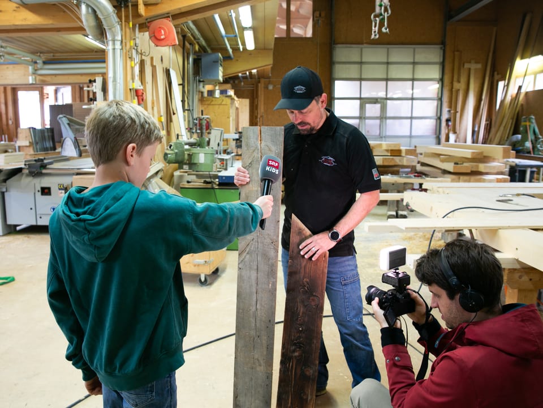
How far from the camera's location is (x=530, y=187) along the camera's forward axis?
347cm

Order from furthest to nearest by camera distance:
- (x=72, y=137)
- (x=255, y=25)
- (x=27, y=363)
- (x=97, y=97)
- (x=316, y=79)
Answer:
(x=255, y=25) → (x=72, y=137) → (x=97, y=97) → (x=27, y=363) → (x=316, y=79)

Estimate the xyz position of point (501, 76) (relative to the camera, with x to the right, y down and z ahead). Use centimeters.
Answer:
(656, -364, 1206)

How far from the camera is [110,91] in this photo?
4.19 m

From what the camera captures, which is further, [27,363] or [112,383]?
[27,363]

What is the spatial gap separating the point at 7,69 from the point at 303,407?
32.3 ft

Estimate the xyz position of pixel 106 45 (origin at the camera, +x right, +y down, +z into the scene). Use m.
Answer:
(-1.65, -1.58, 4.23)

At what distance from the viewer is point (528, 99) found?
1084cm

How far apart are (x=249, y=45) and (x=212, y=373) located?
6.48 metres

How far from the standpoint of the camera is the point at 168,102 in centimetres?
589

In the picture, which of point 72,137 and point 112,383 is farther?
point 72,137

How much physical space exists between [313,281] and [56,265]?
1070mm

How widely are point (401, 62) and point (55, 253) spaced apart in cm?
1259

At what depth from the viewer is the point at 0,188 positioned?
224 inches

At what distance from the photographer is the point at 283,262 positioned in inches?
84.4

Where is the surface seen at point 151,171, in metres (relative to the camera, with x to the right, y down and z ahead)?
(-1.23, -0.33, 4.31)

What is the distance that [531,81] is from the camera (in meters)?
10.9

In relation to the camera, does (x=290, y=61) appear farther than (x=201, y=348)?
Yes

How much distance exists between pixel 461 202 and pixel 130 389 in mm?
2355

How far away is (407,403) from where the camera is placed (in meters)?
1.25

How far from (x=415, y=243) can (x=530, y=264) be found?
3.45 m

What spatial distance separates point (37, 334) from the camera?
3.11 m

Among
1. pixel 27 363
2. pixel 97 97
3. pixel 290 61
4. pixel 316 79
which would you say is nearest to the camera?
pixel 316 79
